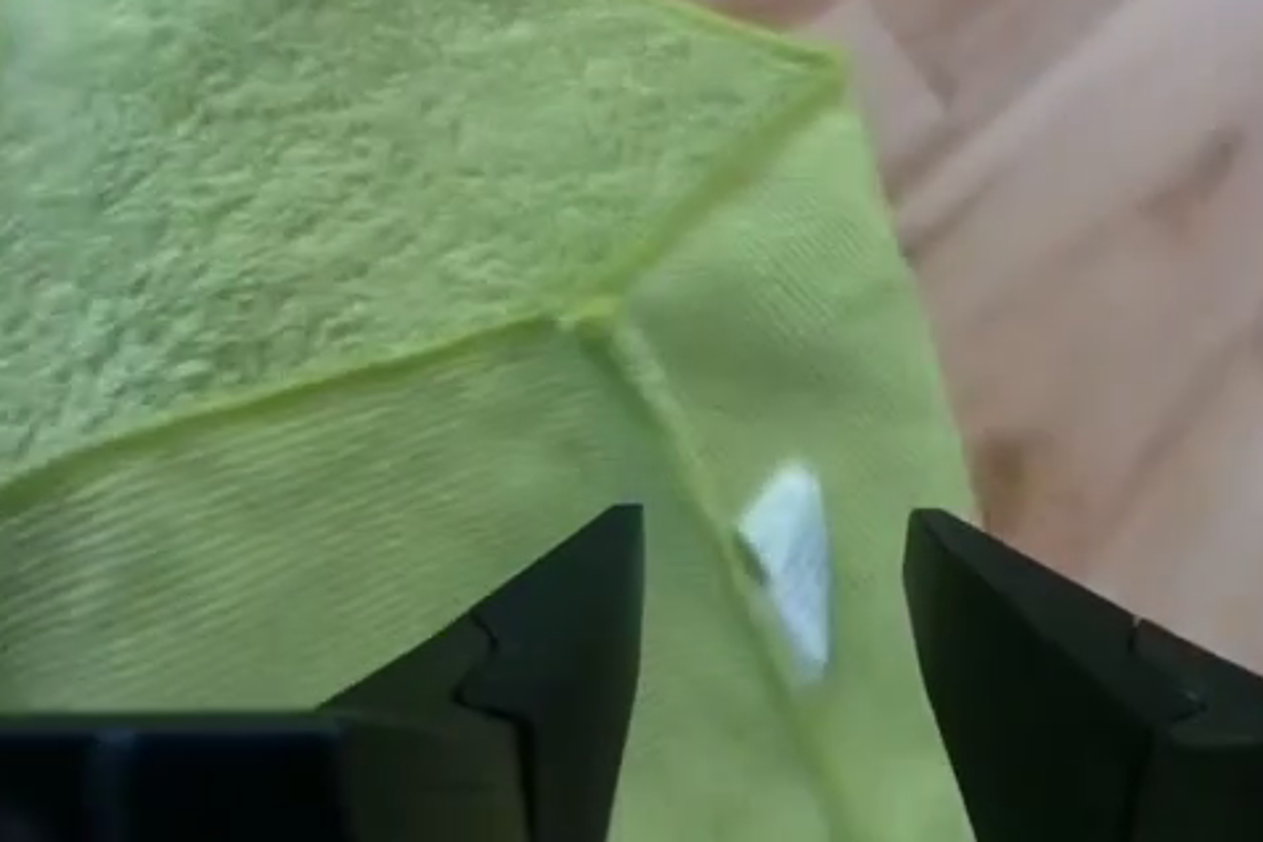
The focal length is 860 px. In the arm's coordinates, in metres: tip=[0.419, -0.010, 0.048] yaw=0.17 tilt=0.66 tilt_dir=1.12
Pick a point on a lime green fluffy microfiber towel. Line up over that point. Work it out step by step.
Lime green fluffy microfiber towel: pixel (379, 260)
Where the gripper would land: (648, 552)
Error right in the image ≈ -0.049 m
Error up in the image ≈ 0.050 m
Image right, in the arm's axes = (cos(yaw), sin(yaw)) = (cos(0.17), sin(0.17)) = (0.986, 0.169)
Image up, in the arm's axes = (-sin(yaw), cos(yaw)) = (-0.169, 0.986)
Move = error right · image right + error up · image up = -0.049 · (0.986, 0.169) + 0.050 · (-0.169, 0.986) = (-0.057, 0.041) m
Target = tip + move = (0.419, -0.010) + (-0.057, 0.041) = (0.362, 0.031) m
Distance to move = √((-0.057)² + 0.041²) = 0.070 m
Lined up already (within 0.02 m)? 0.070 ≥ 0.02, so no
